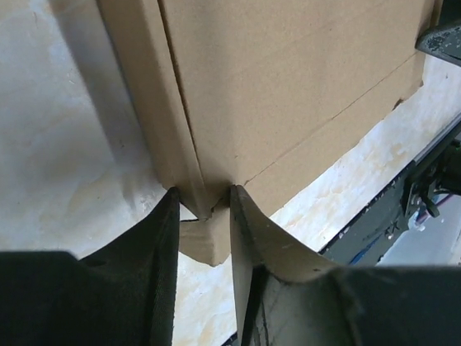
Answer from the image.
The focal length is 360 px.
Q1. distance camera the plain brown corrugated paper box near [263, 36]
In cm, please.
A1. 12.9

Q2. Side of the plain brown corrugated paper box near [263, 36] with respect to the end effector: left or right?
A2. right

